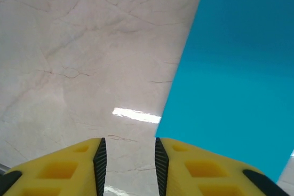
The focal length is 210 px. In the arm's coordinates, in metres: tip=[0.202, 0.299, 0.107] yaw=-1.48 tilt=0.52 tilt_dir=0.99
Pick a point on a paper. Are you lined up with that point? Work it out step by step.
Paper: at (241, 58)
Going straight down, the gripper lands at: (176, 94)
Offset right in the picture ≈ 0.049 m
Offset up in the picture ≈ 0.033 m
Picture right, in the arm's axes = (cos(yaw), sin(yaw)) = (cos(-1.48), sin(-1.48)) = (0.091, -0.996)
Picture up, in the arm's axes = (-sin(yaw), cos(yaw)) = (0.996, 0.091)
Move = offset right × picture right + offset up × picture up = 0.049 × (0.091, -0.996) + 0.033 × (0.996, 0.091) = (0.037, -0.046) m
Goal = tip + move = (0.202, 0.299) + (0.037, -0.046) = (0.239, 0.253) m
Length of the move = √(0.037² + (-0.046)²) = 0.059 m
Lined up (within 0.02 m)? 0.059 ≥ 0.02, so no
